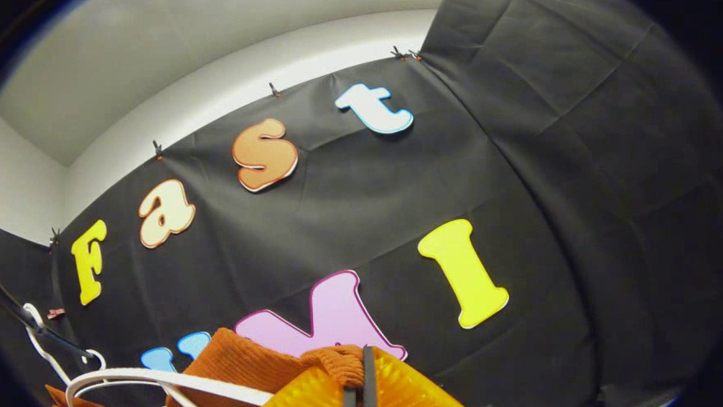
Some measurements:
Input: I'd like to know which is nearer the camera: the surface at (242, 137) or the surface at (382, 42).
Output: the surface at (242, 137)
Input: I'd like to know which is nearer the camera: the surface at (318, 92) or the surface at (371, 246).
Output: the surface at (371, 246)
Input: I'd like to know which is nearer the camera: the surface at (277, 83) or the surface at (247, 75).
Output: the surface at (277, 83)
